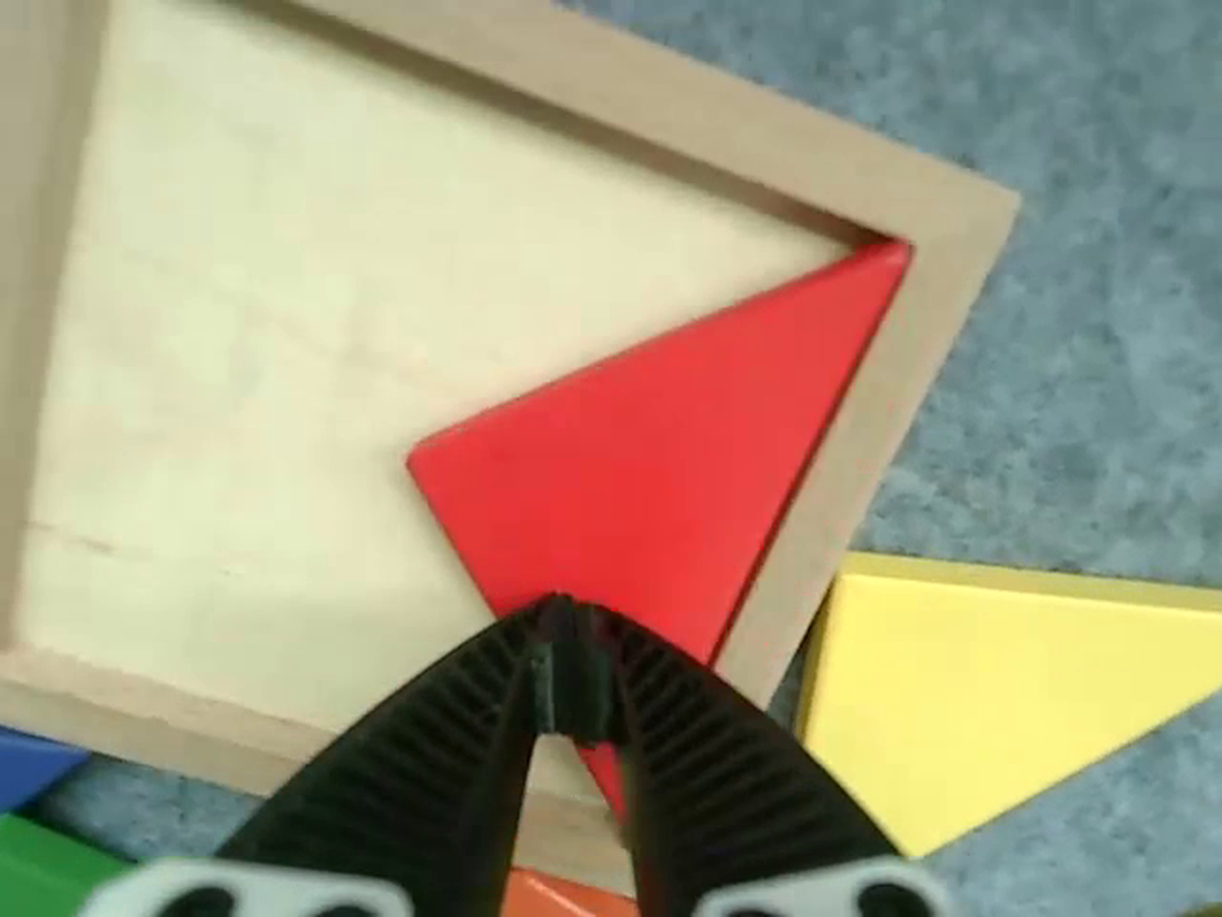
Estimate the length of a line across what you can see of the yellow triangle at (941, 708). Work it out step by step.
Actual size ≈ 5.2 cm
Edges: (796, 694), (1149, 730)
Size in the image = sqrt((1149 - 796)^2 + (730 - 694)^2) = 355 px
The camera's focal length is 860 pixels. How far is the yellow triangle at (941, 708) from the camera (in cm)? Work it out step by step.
Distance from the camera = focal length * actual size / size in the image = 860 * 5.2 / 355 = 12.6 cm
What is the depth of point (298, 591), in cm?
12.9
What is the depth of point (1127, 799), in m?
0.142
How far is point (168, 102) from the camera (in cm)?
10.5
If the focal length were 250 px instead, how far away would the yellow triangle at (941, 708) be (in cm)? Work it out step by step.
Distance from the camera = focal length * actual size / size in the image = 250 * 5.2 / 355 = 3.7 cm
